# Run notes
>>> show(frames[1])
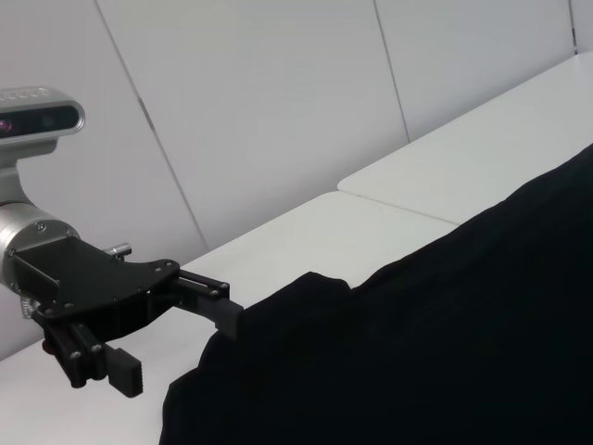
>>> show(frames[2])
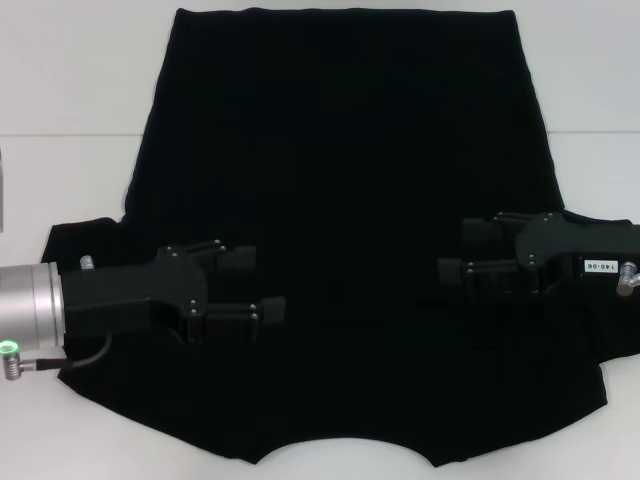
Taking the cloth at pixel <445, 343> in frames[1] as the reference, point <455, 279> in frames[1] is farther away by 7.5 centimetres.
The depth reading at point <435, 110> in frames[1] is 96.3 centimetres.
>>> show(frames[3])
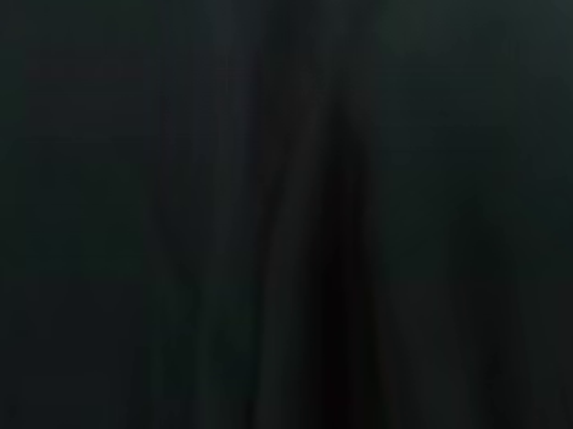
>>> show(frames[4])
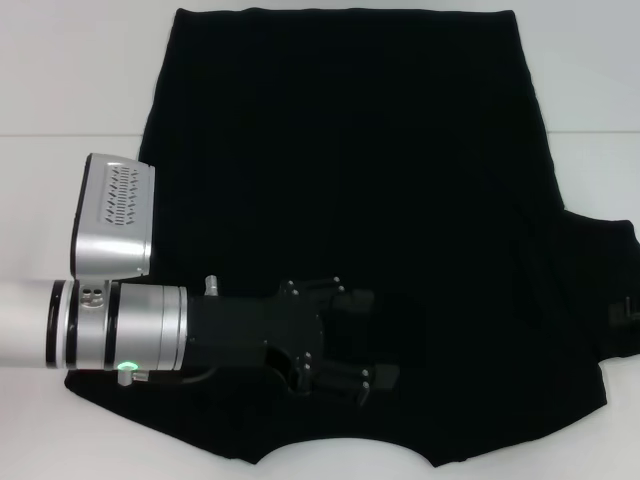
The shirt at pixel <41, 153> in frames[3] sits 31.5 centimetres from the camera.
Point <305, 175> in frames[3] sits 27.2 centimetres from the camera.
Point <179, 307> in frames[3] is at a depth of 28.0 centimetres.
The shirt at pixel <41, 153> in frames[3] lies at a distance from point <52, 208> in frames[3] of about 1.8 centimetres.
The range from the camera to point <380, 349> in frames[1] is 47.0 centimetres.
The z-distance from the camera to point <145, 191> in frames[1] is 79.9 centimetres.
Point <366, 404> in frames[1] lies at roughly 42.1 centimetres from the camera.
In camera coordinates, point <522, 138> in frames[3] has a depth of 25.3 centimetres.
